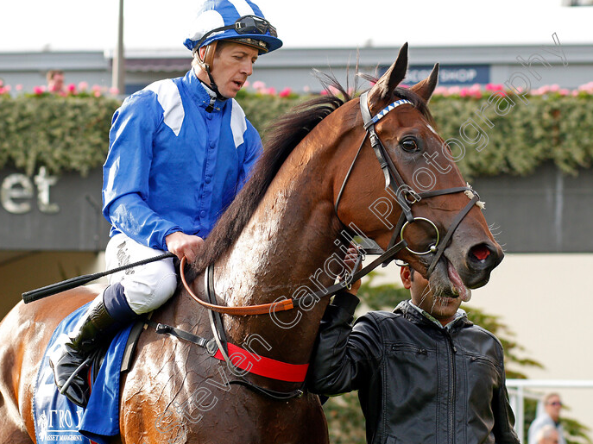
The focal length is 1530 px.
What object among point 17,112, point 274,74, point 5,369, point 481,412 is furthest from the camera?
point 274,74

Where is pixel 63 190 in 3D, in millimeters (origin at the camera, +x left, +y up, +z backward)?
(2318, 318, -15161)

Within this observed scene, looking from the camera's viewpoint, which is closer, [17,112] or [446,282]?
[446,282]

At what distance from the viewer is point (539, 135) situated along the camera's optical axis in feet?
49.0

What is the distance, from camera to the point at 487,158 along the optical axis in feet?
49.2

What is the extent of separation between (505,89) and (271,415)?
1099 centimetres

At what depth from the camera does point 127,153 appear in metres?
5.29

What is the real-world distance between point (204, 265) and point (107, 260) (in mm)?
770

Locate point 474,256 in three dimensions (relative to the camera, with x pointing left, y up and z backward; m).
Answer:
(-0.48, -0.09, -4.12)

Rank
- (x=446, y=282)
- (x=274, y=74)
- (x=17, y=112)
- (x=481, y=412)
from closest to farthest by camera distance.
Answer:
(x=446, y=282) → (x=481, y=412) → (x=17, y=112) → (x=274, y=74)

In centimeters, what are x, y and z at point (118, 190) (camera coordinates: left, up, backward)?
(61, 11, -525)

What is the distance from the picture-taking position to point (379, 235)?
14.7ft

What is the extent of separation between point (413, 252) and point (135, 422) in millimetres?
1115

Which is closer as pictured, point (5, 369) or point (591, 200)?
point (5, 369)

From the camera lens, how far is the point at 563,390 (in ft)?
48.4

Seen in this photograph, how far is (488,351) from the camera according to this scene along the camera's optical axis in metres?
5.29

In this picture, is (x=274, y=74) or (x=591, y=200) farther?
(x=274, y=74)

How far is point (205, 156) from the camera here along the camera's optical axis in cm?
552

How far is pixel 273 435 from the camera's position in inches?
181

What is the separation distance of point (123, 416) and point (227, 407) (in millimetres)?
520

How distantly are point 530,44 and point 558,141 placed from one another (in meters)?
6.75

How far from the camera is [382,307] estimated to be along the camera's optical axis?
14.4 meters

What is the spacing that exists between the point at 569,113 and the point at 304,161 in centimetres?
1055
